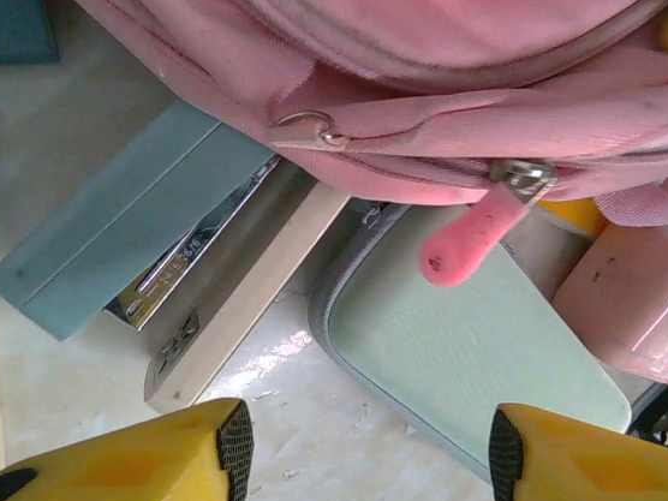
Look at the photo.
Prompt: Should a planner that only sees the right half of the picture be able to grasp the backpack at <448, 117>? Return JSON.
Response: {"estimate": "yes"}

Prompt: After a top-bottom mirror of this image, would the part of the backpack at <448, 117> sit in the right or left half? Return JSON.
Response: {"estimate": "right"}

